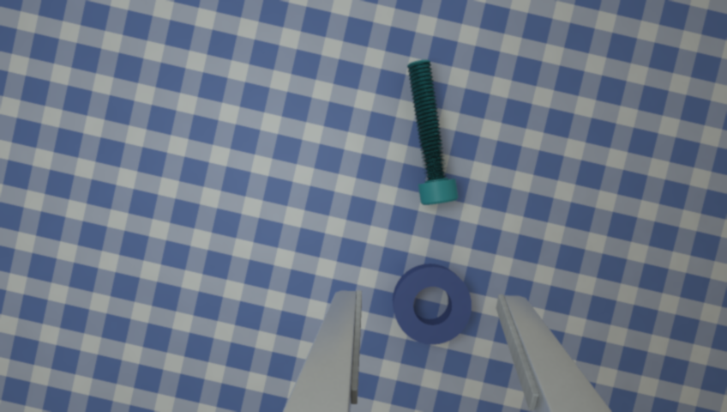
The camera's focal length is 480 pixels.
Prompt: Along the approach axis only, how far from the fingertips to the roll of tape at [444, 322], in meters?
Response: 0.201

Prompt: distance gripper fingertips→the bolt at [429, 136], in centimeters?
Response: 27.5

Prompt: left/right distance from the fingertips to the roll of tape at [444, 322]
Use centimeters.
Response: 4.4 right

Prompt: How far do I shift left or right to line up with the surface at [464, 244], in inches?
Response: 2.5 right

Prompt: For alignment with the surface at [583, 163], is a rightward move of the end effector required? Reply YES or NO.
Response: YES

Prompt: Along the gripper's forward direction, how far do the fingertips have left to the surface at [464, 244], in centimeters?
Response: 24.7

